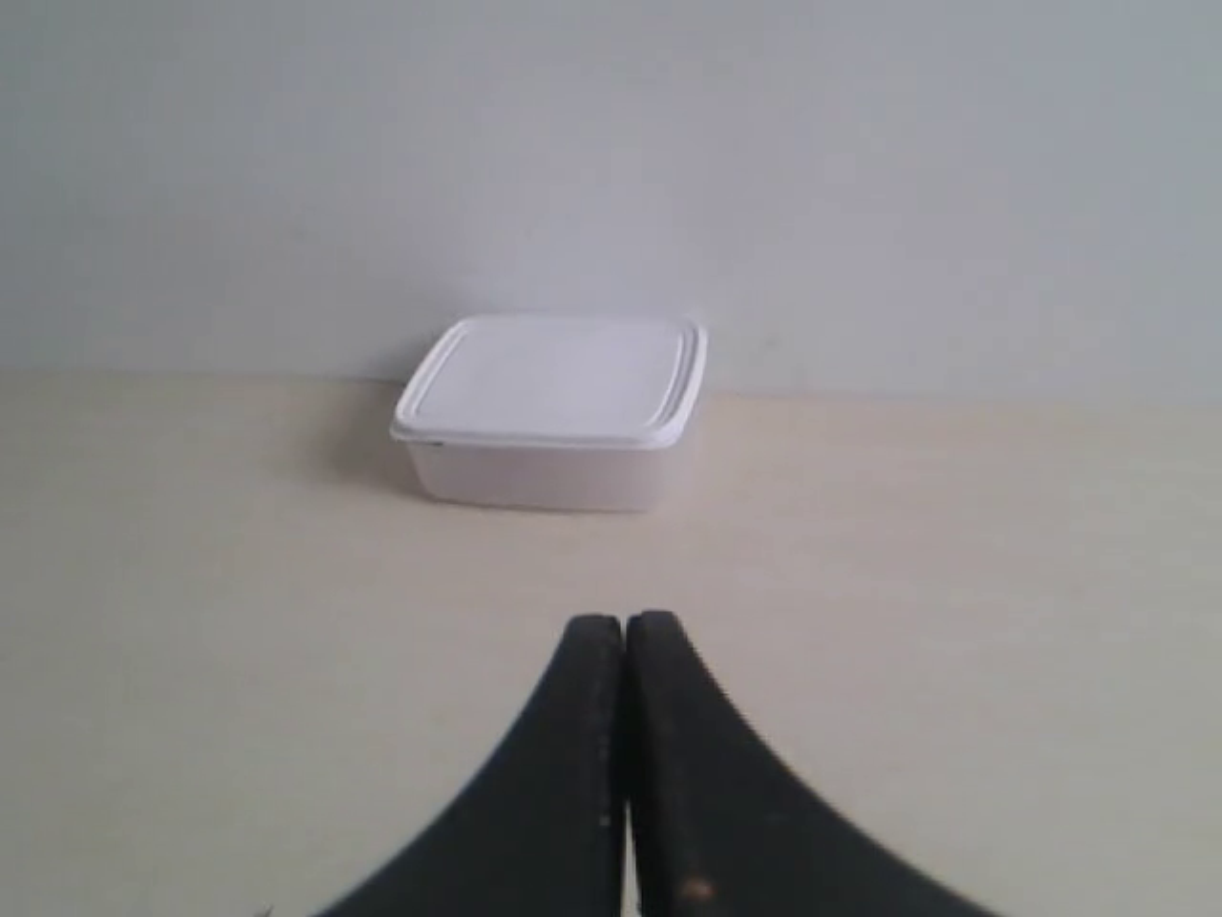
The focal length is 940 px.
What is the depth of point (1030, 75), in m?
0.50
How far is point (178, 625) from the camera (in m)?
0.56
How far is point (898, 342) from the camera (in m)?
0.61
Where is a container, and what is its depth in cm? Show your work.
Position in the image: (556, 405)
Endpoints: (395, 403), (690, 419)
Apparent size = sqrt((690 - 395)^2 + (419 - 403)^2) = 295 px
True size ≈ 19.0 cm
Depth = focal length * true size / apparent size = 940 * 19.0 / 295 = 60.5 cm
